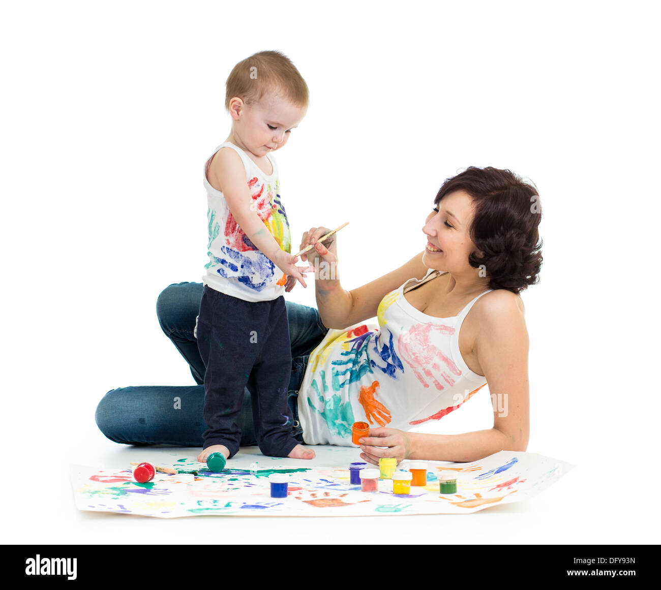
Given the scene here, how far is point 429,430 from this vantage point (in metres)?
2.60

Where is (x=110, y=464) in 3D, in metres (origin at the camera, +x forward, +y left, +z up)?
(2.02, 0.58, -0.45)

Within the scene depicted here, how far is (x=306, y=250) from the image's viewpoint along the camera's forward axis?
203 centimetres

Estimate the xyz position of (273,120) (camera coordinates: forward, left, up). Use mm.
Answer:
(1907, 141, 434)

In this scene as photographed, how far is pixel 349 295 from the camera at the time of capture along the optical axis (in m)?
2.32

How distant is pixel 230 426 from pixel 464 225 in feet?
2.66

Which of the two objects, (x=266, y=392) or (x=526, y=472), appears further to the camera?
(x=266, y=392)

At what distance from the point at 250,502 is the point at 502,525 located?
1.68 ft

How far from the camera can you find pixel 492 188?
196 cm

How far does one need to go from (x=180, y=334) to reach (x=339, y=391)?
544 mm

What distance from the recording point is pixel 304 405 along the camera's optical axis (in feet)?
7.32

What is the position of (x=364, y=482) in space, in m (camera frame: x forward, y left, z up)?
(1.70, -0.08, -0.42)

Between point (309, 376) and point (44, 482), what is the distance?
0.78 meters

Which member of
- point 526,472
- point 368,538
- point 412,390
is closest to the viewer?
point 368,538

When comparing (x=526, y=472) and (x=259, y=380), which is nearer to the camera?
(x=526, y=472)

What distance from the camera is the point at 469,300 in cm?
200

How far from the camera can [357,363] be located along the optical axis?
2186mm

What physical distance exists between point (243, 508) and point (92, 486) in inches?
15.0

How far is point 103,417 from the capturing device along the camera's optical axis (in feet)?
7.28

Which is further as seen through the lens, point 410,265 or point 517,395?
point 410,265

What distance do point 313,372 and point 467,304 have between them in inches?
20.9

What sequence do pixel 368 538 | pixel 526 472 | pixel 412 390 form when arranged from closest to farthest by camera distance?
pixel 368 538
pixel 526 472
pixel 412 390

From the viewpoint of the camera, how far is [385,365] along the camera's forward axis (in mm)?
2100
